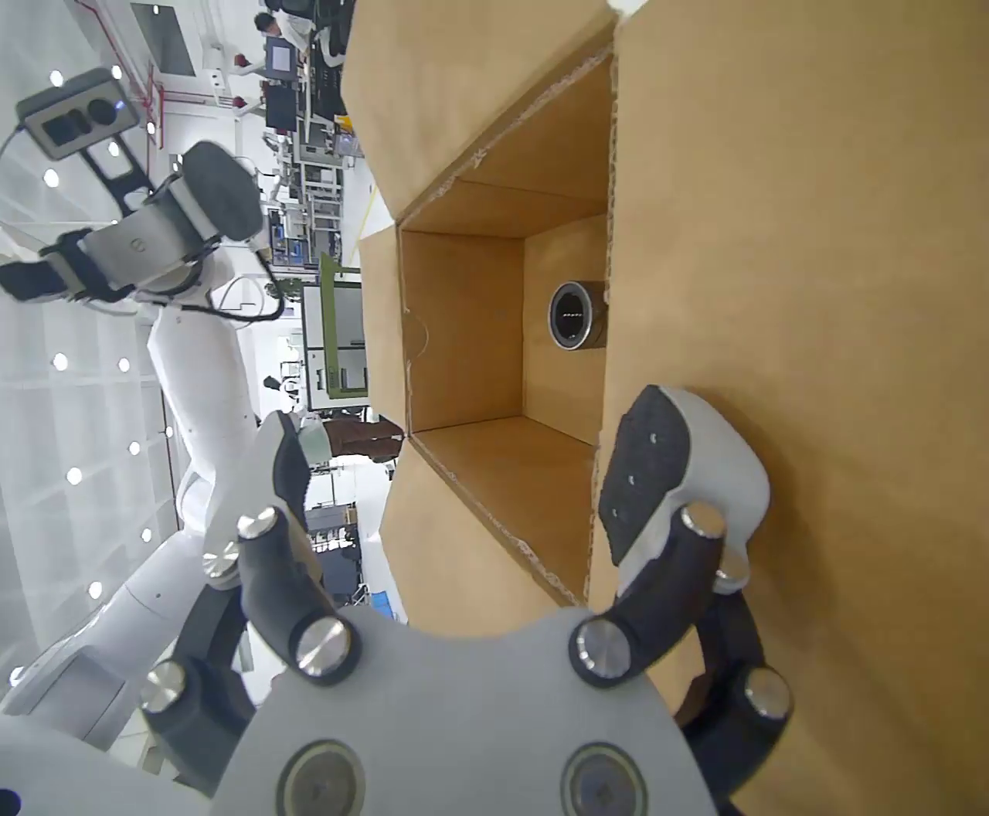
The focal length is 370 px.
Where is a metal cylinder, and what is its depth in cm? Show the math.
Pixel: (578, 310)
Opposite edges: (577, 281), (577, 349)
Size in the image = 349 - 281 = 68 px
Actual size ~ 4.9 cm
Depth = focal length * actual size / size in the image = 370 * 4.9 / 68 = 26.7 cm
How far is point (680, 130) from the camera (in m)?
0.095
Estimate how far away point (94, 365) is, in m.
4.720
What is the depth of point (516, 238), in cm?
43.0
